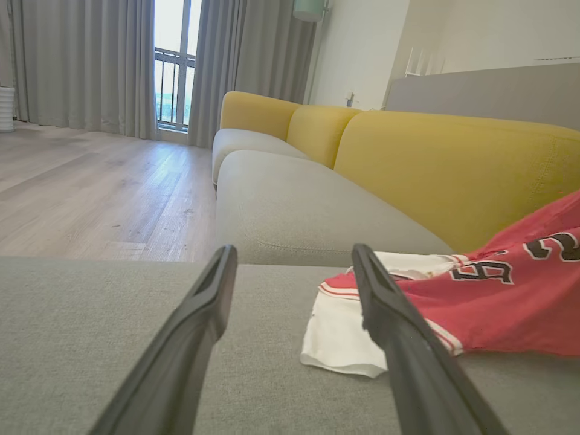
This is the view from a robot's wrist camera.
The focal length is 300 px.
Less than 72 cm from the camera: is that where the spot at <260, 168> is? No
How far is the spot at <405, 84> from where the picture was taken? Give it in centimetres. Looks like 164.9 cm.
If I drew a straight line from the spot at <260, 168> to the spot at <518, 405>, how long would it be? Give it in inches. Best guess: 37.9 in.
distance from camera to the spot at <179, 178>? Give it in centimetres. The camera is 204.8 cm from the spot at <179, 178>.
